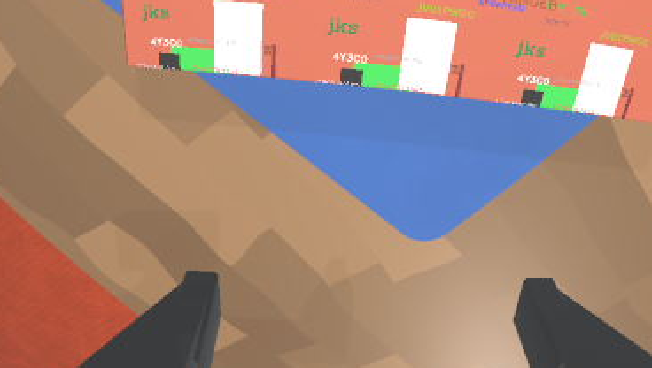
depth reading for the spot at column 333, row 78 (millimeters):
180
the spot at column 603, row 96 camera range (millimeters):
175
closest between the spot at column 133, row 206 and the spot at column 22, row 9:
spot at column 22, row 9
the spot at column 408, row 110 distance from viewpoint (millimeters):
275
